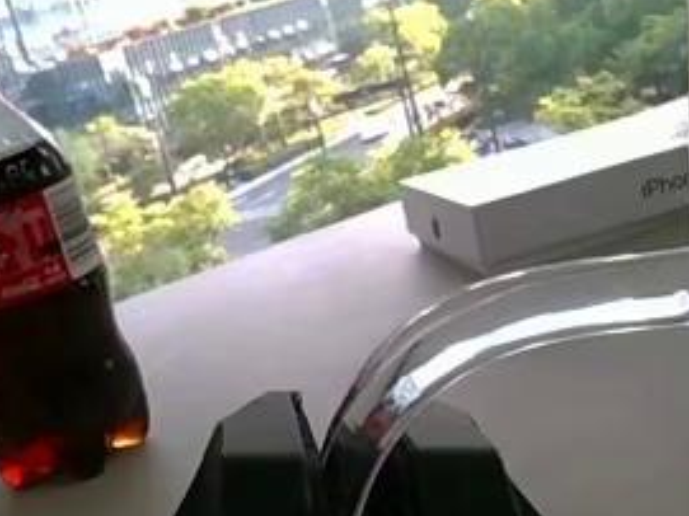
<question>Check whether the distance from the camera to the surface at <430, 321> exceeds 14 cm. Reply YES or NO.</question>
<answer>NO</answer>
<question>Find the difference in distance from the camera, the surface at <408, 235> versus the surface at <552, 278>.</question>
<answer>about 49.3 cm</answer>
<question>Of the two, the surface at <278, 263> and the surface at <280, 418>, which is closest to the camera?</question>
<answer>the surface at <280, 418></answer>
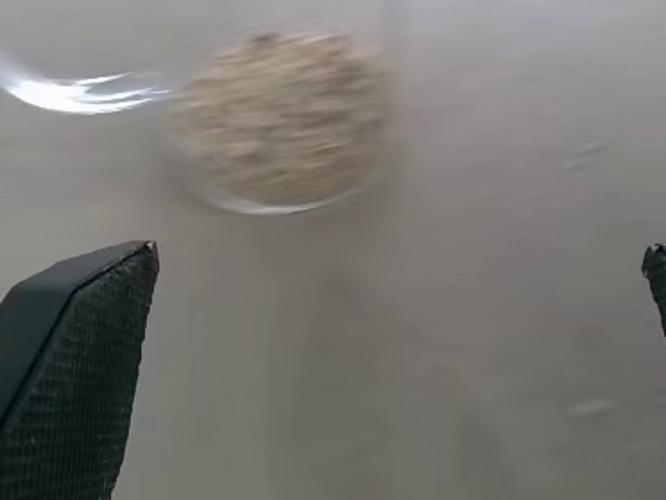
<question>Check whether the distance from the camera to the surface at <287, 187> exceeds 10 cm. Reply YES or NO.</question>
<answer>YES</answer>
<question>Find the difference in distance from the camera, the surface at <335, 120> versus the surface at <13, 364>.</question>
<answer>about 11.5 cm</answer>
<question>Of the two, the surface at <115, 379> and the surface at <264, 199>, which is closest to the camera?</question>
<answer>the surface at <115, 379></answer>
